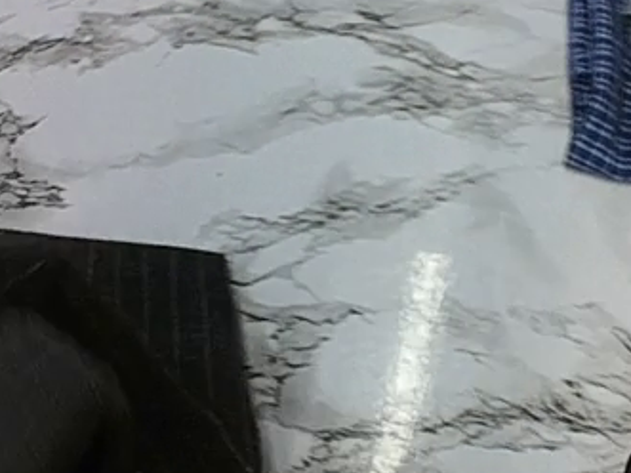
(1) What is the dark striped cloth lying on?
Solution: The marble-patterned surface
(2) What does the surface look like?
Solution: It is a glossy white surface with grey marble-like veins.
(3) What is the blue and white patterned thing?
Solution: A piece of fabric
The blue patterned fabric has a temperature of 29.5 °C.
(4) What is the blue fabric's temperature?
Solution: The blue fabric's temperature is 29.5 °C.
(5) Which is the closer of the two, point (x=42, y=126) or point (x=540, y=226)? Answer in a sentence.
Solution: I'd say point (x=540, y=226).
